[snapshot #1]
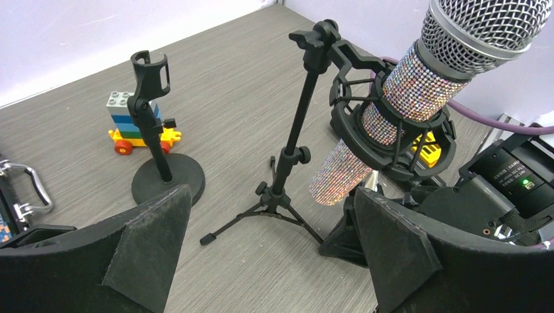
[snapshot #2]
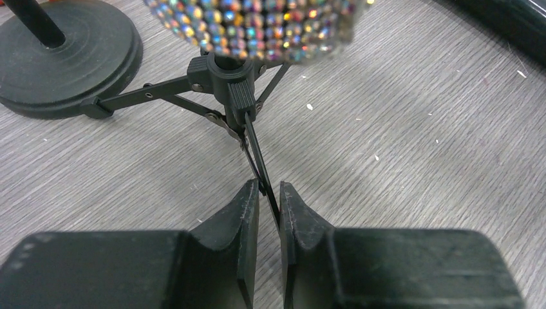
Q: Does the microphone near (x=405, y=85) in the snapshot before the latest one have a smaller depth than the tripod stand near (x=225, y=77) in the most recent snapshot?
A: No
